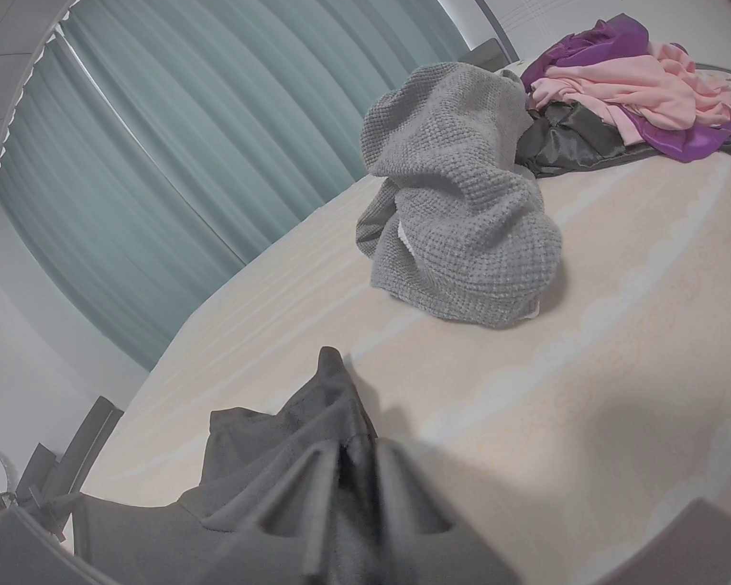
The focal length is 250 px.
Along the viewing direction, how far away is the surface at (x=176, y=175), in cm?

109.6 centimeters

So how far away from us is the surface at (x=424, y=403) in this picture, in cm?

10.8 centimeters

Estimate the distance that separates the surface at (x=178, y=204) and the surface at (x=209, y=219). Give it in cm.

22.0 centimeters

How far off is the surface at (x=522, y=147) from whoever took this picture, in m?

0.193 meters

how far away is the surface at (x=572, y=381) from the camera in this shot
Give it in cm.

7.7 centimeters

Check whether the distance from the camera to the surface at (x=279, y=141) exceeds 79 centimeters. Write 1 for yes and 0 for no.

1

